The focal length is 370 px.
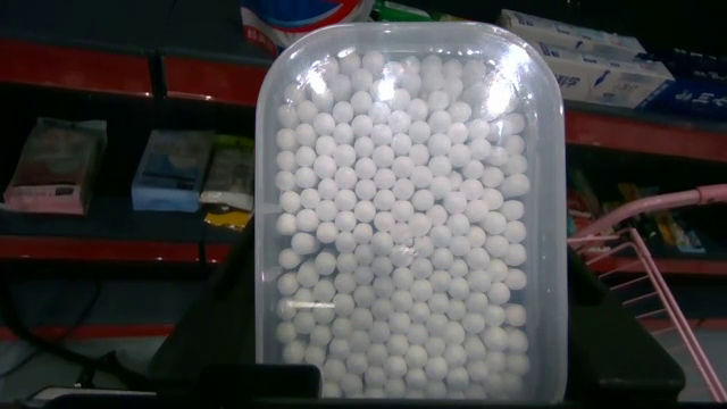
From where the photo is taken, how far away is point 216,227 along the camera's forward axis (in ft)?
2.413

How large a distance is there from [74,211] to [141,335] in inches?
18.74

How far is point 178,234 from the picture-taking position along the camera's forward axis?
714 millimetres

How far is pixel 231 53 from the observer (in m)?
0.373

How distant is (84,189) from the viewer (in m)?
0.693

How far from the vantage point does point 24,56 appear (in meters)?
0.339

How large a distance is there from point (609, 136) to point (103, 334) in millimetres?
1202

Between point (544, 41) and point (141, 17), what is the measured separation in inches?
18.30

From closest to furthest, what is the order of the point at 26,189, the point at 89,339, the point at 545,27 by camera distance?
the point at 545,27 → the point at 26,189 → the point at 89,339

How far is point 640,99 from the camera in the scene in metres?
0.487

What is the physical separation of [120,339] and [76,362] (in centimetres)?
10.7

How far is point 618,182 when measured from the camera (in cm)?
109.0

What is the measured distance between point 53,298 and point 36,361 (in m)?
0.187

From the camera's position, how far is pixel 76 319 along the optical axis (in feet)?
3.109

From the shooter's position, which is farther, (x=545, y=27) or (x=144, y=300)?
(x=144, y=300)

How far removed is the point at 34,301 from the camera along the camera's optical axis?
947mm

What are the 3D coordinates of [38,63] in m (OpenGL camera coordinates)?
(-0.300, 0.132, -0.343)

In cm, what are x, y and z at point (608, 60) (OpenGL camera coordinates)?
(30.6, 17.7, -45.1)

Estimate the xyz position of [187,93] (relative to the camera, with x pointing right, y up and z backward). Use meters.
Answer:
(-0.178, 0.115, -0.382)

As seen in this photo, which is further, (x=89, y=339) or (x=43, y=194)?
(x=89, y=339)

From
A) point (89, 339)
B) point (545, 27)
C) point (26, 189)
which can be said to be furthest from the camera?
point (89, 339)

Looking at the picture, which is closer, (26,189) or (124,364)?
(26,189)

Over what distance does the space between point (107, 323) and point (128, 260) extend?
1.247 ft
